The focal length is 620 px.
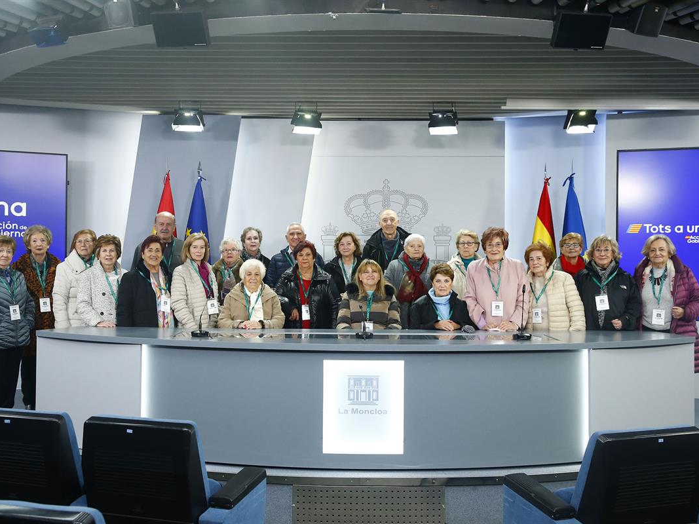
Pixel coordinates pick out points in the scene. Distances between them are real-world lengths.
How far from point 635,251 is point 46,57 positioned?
20.6 ft

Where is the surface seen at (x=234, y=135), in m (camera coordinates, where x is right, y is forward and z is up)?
(-1.41, 7.48, 1.54)

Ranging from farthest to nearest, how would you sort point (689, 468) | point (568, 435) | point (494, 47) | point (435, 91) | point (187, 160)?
point (187, 160), point (435, 91), point (494, 47), point (568, 435), point (689, 468)

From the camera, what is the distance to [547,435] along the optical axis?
3.76 m

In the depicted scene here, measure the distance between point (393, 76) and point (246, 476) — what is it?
423 cm

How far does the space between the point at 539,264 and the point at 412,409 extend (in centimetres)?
172

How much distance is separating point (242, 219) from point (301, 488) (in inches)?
191

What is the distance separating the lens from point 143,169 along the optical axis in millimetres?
7383

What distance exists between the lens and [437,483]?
359 centimetres

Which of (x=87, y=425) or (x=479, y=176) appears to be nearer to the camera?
(x=87, y=425)

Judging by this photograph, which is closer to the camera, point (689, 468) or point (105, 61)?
point (689, 468)

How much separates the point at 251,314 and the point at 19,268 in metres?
2.16

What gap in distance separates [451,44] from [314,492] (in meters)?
3.56

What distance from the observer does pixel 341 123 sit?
7609 millimetres

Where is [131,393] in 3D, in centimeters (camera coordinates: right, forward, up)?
(-135, 379, -82)

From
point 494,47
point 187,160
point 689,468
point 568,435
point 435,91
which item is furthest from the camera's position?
point 187,160

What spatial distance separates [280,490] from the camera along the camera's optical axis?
11.8 ft

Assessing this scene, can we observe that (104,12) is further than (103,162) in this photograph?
No

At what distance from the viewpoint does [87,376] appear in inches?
152

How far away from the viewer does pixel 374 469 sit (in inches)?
143

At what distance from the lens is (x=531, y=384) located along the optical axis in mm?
3729

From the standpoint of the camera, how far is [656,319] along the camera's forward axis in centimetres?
505

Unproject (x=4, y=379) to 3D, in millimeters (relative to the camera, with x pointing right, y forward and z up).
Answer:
(-2754, 4870, -940)
